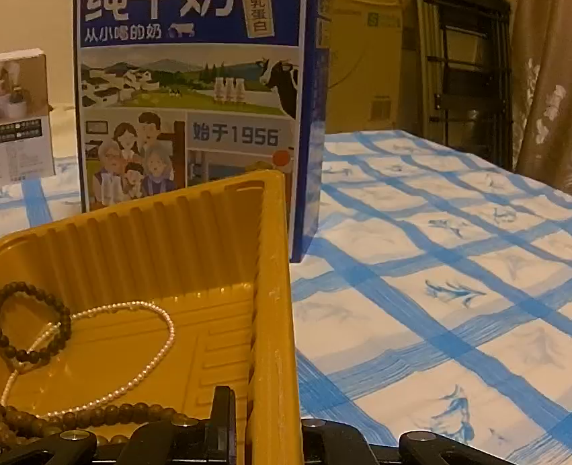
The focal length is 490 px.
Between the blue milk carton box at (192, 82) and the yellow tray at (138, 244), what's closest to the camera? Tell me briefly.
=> The nearer one is the yellow tray.
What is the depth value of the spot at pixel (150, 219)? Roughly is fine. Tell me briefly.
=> 32 centimeters from the camera.
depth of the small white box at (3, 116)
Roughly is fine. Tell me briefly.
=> About 58 centimeters.
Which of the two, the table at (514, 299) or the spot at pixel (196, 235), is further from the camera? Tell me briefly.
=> The more distant is the table at (514, 299).
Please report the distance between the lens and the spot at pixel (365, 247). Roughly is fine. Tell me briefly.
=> The camera is 48 centimeters from the spot at pixel (365, 247).
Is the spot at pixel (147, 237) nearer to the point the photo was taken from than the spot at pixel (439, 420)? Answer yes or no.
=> no
